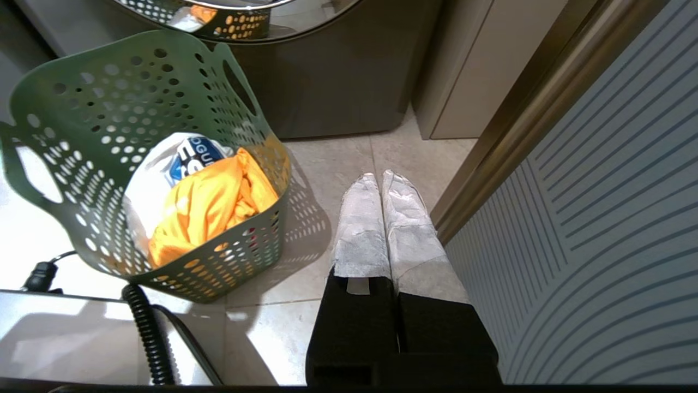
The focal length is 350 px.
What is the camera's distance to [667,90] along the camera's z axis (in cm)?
23.0

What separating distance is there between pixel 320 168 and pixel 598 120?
0.626 m

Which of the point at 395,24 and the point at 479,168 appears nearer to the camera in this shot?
the point at 479,168

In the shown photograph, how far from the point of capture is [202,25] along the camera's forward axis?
1.815 feet

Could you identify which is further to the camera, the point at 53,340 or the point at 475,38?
the point at 475,38

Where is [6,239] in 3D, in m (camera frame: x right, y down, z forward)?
(-0.690, 0.084, 0.693)

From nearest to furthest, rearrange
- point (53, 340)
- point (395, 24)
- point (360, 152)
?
point (53, 340) < point (395, 24) < point (360, 152)

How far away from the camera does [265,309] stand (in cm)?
68.4

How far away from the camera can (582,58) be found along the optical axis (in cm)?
27.4

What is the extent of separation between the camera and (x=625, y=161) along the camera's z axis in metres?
0.268

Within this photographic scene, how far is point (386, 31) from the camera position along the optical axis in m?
0.632

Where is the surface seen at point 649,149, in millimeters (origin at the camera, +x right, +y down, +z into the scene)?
(209, -34, 247)

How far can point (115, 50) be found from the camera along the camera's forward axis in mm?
556

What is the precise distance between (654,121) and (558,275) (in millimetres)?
178

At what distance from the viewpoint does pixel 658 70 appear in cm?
23.5

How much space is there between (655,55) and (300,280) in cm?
63.3

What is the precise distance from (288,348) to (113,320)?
32.3 cm

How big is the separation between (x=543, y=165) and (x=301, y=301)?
20.20 inches

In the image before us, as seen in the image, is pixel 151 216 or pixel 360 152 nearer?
pixel 151 216

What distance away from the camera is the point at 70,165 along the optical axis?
55.9 centimetres

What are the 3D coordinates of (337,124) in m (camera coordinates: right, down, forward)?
(-0.036, -0.173, 0.840)

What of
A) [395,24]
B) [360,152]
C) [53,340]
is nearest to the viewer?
[53,340]

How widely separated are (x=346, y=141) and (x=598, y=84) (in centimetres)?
65.1
